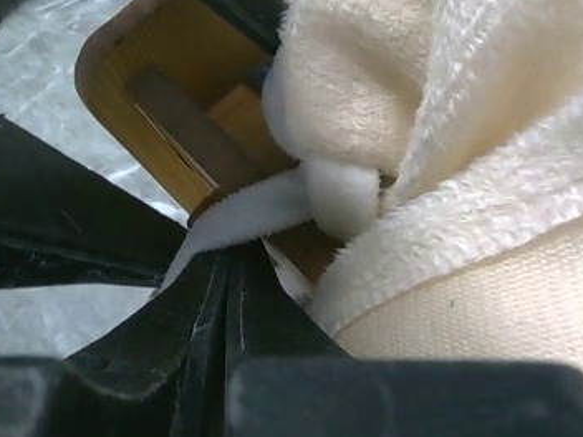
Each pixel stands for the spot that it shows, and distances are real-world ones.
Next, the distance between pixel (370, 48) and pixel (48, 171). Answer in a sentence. They're about 8.1 centimetres apart.
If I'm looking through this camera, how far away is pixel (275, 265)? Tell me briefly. 12.3 centimetres from the camera.
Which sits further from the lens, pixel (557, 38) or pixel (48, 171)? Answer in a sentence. Pixel (48, 171) sits farther back.
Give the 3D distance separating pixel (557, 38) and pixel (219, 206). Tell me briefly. Estimated: 7.4 centimetres.
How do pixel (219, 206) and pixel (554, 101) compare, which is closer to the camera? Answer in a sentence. It's pixel (554, 101).
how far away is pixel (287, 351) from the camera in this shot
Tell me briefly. 8.3 centimetres from the camera.
